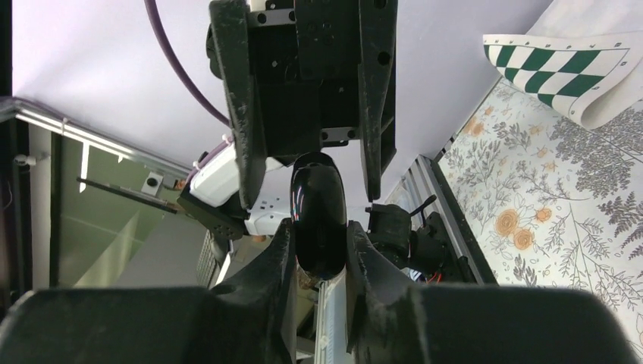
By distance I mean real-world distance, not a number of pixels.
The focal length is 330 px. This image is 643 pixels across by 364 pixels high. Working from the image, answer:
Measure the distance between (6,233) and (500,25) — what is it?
361.8cm

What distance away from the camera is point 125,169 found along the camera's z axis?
2.676m

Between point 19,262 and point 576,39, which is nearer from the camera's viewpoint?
point 576,39

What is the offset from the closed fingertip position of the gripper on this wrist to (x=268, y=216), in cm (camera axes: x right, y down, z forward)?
(-8.9, 3.0, 37.2)

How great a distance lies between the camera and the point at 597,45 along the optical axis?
0.422 meters

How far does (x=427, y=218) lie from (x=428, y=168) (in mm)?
141

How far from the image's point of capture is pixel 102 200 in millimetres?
2928

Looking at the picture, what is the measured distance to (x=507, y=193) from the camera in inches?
18.70

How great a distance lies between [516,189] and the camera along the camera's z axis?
1.515ft

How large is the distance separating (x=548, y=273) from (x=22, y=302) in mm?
448

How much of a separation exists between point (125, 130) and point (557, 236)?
0.888m

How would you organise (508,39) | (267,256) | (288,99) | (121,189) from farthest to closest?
(121,189)
(508,39)
(288,99)
(267,256)

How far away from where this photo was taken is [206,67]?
70.9 cm

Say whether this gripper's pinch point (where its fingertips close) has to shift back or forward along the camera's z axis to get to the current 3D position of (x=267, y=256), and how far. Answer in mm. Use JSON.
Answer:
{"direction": "back", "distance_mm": 52}

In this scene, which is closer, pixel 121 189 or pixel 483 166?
pixel 483 166

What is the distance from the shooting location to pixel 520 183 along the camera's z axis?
460 mm

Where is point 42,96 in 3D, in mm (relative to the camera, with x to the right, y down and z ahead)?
(-656, -208, 755)

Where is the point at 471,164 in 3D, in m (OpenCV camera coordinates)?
(0.263, -0.037, 0.585)

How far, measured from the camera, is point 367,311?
0.077 meters

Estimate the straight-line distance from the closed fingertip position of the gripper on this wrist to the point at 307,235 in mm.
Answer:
26

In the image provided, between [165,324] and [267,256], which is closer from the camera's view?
[165,324]

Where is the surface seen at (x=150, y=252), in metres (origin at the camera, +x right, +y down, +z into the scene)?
(-1.268, 0.483, 2.373)

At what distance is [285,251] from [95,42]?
81.5cm

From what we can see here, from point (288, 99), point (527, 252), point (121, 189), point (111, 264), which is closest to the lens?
point (288, 99)

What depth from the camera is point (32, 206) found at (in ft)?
9.166

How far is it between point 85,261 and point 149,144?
3.436 m

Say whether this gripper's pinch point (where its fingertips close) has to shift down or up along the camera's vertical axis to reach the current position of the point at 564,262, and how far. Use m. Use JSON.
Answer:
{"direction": "down", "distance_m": 0.066}
